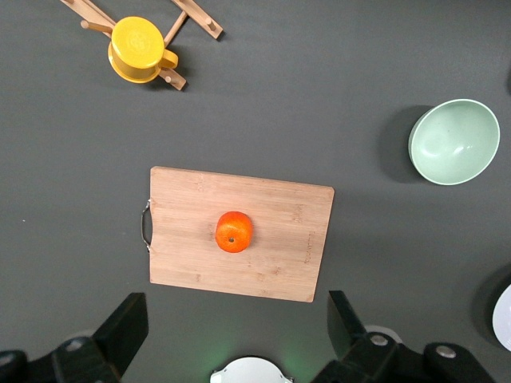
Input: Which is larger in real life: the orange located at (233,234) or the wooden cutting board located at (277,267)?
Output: The wooden cutting board.
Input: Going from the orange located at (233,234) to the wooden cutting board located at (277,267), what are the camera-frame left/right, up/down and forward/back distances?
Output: 8 cm to the right / 7 cm down / 8 cm forward.
